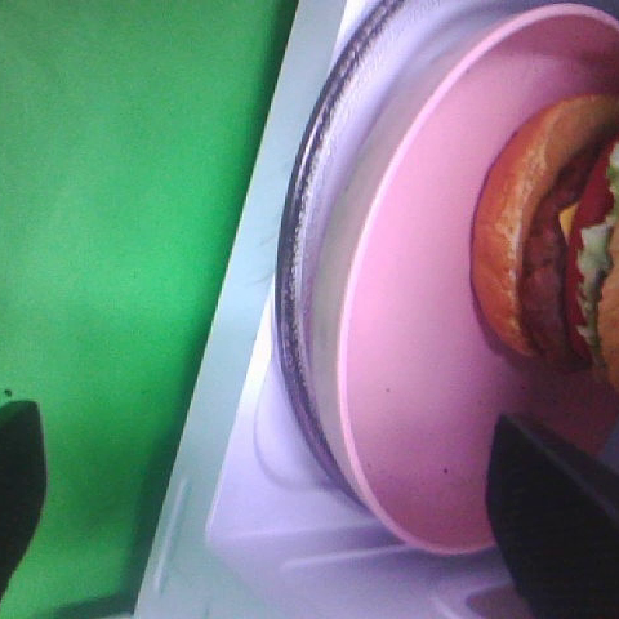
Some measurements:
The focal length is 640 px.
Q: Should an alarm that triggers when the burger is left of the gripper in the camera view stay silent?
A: yes
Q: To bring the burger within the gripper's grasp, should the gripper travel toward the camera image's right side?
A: yes
